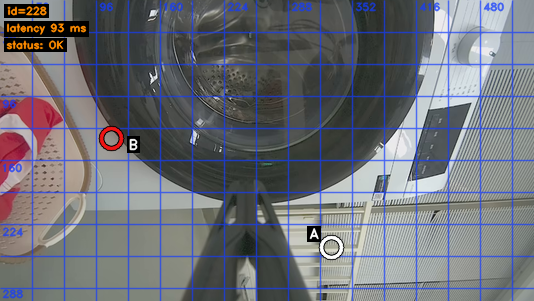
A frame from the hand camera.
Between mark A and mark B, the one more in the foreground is mark B.
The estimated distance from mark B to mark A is 173.5 cm.
